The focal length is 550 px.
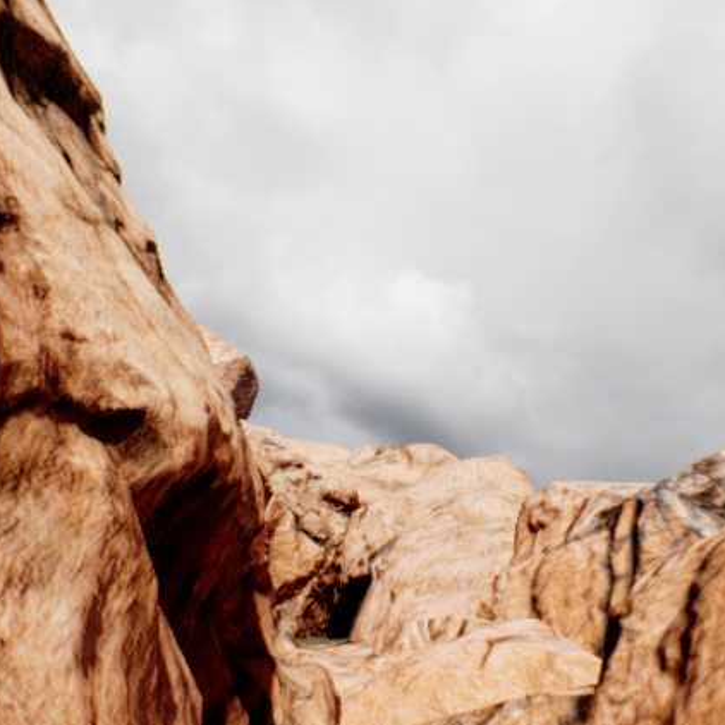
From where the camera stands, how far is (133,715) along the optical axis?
450 cm

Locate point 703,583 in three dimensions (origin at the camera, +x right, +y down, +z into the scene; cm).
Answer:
(701, 452, 1052)

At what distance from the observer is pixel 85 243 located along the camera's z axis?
6.71 metres

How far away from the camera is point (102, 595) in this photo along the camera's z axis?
15.1 feet

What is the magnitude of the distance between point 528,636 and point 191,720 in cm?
1712

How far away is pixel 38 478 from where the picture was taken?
4412 mm

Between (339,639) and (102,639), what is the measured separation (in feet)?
111

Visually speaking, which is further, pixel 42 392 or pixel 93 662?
pixel 42 392

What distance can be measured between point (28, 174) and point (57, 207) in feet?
1.41

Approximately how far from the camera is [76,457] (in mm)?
4853

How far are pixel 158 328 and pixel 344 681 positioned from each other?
17.9 meters

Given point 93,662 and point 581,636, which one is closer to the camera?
point 93,662

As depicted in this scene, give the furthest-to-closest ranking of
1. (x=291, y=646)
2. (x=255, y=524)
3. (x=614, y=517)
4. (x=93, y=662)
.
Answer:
(x=291, y=646) → (x=614, y=517) → (x=255, y=524) → (x=93, y=662)

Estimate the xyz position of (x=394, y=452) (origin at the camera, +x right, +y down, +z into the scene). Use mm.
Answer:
(4320, 10878, 66588)

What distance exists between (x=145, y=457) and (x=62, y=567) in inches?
66.3

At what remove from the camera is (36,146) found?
6802 millimetres

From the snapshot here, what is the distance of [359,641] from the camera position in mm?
28209

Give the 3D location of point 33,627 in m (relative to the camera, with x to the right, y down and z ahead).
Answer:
(-2.10, 1.73, 3.93)

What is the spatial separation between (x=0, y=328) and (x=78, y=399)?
1.14 m

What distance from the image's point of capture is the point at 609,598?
61.1 ft

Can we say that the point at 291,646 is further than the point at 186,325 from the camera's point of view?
Yes

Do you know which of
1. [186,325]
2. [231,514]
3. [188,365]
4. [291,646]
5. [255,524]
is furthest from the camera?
[291,646]

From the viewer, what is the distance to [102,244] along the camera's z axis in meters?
7.27
